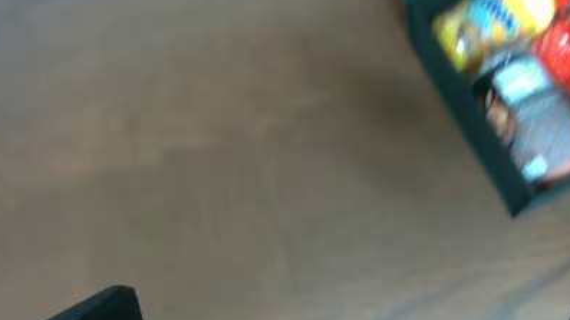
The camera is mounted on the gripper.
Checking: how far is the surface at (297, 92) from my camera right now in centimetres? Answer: 44.2
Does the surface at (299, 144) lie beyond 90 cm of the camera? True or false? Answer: false
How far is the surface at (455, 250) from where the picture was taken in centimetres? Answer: 36.2
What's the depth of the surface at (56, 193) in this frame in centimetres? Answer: 49.2
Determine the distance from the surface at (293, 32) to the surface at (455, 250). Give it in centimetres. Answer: 25.7
